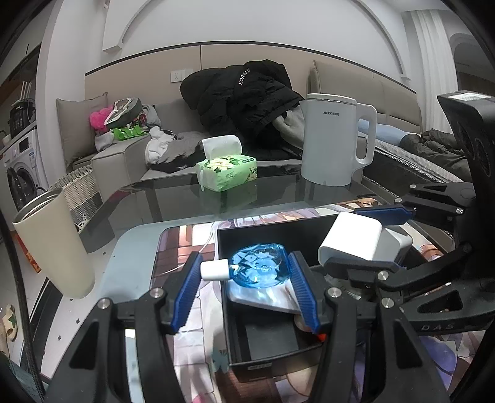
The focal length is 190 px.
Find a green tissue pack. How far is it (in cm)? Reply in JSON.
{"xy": [219, 174], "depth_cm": 38.5}
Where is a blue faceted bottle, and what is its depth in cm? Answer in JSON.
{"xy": [262, 265], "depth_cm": 11.2}
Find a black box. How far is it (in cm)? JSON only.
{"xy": [265, 343], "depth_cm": 13.3}
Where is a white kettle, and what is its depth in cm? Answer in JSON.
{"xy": [330, 161], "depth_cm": 42.0}
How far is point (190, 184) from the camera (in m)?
0.47
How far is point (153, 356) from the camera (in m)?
0.04
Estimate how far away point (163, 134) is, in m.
1.07
